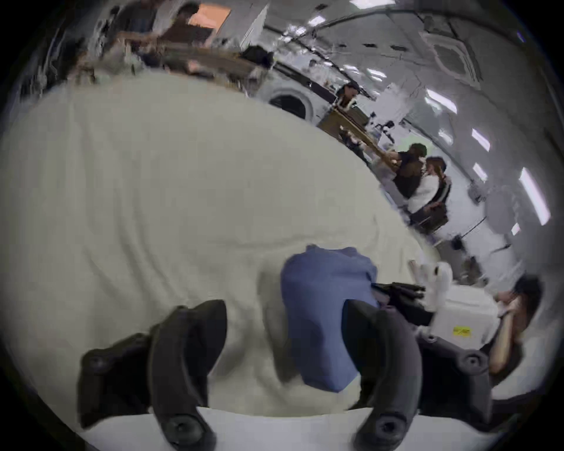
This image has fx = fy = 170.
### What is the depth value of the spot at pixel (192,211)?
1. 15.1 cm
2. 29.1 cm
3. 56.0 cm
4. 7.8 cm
1

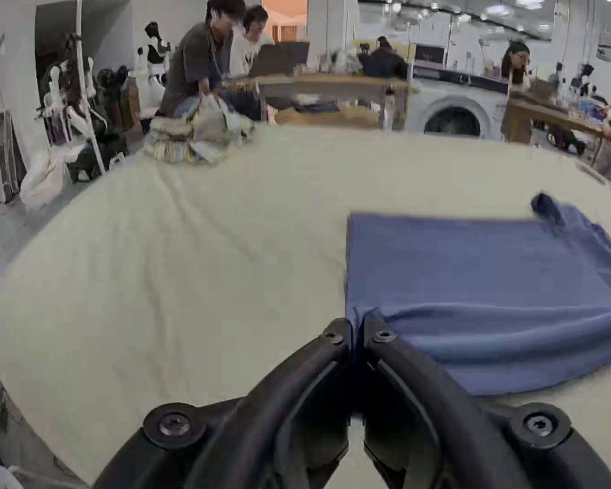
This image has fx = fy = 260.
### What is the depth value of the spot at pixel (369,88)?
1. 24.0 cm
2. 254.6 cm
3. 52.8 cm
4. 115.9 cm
4

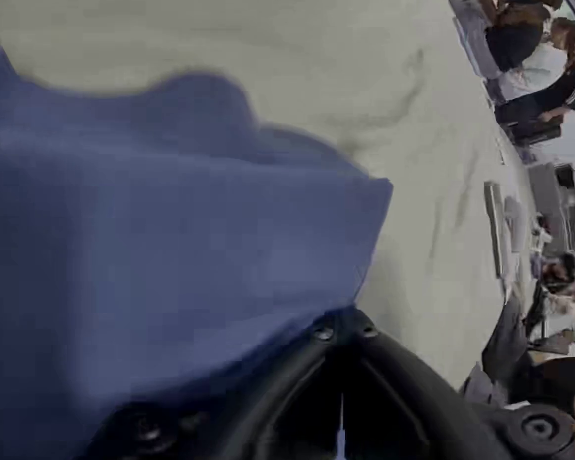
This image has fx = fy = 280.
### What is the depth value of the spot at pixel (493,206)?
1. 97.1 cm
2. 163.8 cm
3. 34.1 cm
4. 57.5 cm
3

